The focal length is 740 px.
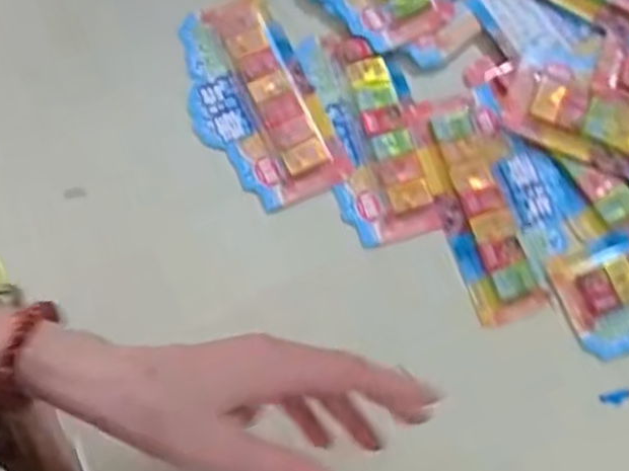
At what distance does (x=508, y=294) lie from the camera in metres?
0.456

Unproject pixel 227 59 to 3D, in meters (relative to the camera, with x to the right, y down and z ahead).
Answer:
(-0.057, -0.116, 0.477)

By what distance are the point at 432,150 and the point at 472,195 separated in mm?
37

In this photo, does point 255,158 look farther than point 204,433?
Yes

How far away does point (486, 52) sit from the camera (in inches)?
19.46

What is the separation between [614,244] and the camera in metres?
0.477

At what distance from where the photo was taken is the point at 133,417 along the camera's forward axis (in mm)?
323

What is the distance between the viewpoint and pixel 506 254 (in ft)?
1.507

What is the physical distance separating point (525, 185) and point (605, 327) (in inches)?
3.78

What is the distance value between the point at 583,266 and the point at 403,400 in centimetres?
17.6

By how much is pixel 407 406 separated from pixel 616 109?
9.76 inches

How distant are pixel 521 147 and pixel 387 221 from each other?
101 millimetres

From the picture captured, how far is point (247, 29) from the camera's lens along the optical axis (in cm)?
48.2

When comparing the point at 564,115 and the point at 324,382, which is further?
the point at 564,115

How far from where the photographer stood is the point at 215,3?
49.2cm

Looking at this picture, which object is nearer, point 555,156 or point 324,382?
point 324,382

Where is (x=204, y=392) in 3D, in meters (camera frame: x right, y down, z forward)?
(-0.048, 0.068, 0.328)

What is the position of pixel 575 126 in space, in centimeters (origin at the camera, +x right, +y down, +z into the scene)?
(16.1, -6.9, 47.0)

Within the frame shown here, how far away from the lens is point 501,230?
1.530 feet

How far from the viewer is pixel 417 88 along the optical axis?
48.5 cm

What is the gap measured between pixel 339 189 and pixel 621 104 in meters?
0.185
